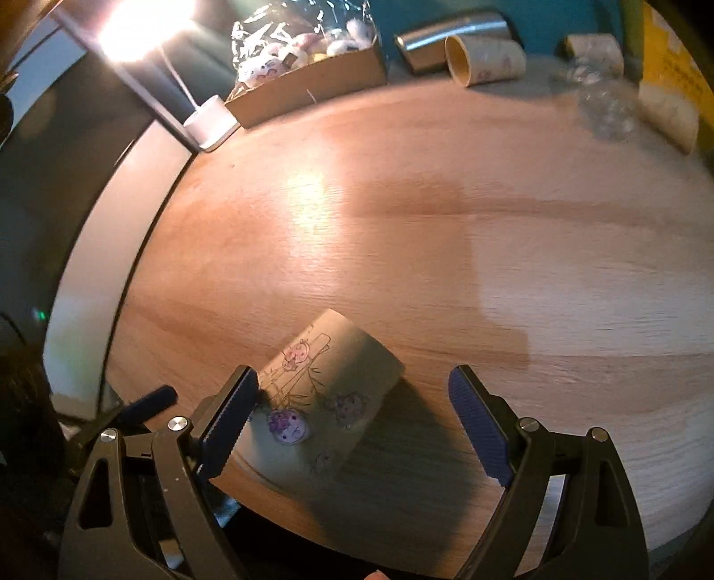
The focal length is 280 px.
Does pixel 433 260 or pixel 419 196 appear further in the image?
pixel 419 196

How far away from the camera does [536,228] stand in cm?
15.8

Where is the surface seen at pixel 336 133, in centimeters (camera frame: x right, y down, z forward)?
(-2.1, -18.4, 28.2)

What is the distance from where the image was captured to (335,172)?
0.826 ft

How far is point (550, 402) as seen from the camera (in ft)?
0.384

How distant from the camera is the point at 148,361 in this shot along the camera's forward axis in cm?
26.2

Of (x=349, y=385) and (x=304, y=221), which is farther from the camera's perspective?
(x=304, y=221)

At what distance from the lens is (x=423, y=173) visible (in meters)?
0.211

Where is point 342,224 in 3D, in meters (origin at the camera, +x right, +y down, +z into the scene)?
(-0.011, -0.056, 0.222)

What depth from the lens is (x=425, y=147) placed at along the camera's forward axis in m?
0.223

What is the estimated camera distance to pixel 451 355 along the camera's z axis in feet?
0.499

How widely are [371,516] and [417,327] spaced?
12.6 centimetres

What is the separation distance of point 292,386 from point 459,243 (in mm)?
139

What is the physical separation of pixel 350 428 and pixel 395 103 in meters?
0.330

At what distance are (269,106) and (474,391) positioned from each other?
1.480ft

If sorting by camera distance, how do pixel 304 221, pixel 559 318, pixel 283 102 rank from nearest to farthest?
1. pixel 559 318
2. pixel 304 221
3. pixel 283 102

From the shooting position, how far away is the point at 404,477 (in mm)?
133

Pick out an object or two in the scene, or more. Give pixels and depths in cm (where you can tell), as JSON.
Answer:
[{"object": "pale panel", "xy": [85, 285]}, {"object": "lit desk lamp", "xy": [133, 26]}, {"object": "bright glare", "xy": [308, 200], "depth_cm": 24.9}, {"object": "round wooden table", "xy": [446, 232], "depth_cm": 18.3}]
